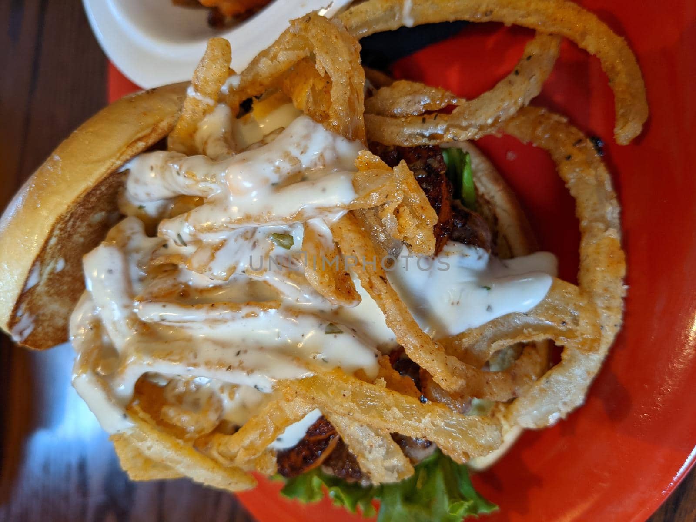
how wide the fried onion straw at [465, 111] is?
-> 0.014 m
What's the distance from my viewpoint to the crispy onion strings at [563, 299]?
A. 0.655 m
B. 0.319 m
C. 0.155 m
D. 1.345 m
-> C
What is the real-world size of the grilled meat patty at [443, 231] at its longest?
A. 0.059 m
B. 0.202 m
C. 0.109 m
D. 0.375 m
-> C
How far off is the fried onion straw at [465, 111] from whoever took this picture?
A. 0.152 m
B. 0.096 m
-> A
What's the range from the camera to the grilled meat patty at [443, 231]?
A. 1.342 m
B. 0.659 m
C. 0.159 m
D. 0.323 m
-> C
